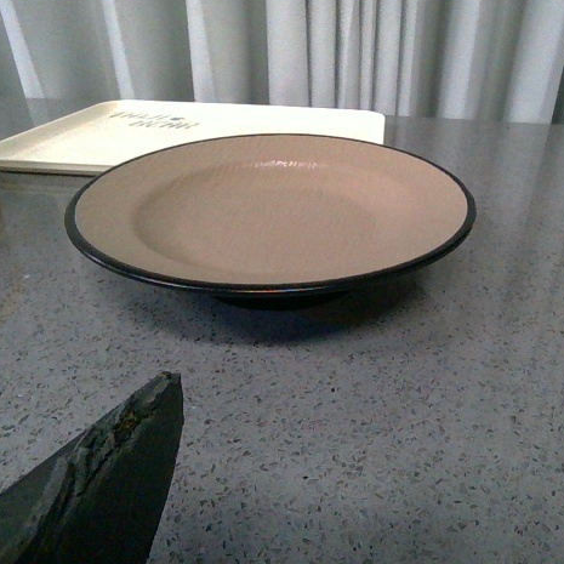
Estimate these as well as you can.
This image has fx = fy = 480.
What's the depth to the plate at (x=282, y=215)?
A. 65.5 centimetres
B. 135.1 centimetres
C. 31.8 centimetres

C. 31.8 centimetres

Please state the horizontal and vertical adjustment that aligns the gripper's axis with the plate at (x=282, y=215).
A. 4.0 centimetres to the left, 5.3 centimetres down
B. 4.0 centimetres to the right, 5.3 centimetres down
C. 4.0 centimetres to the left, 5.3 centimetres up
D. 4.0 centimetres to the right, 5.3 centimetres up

A. 4.0 centimetres to the left, 5.3 centimetres down

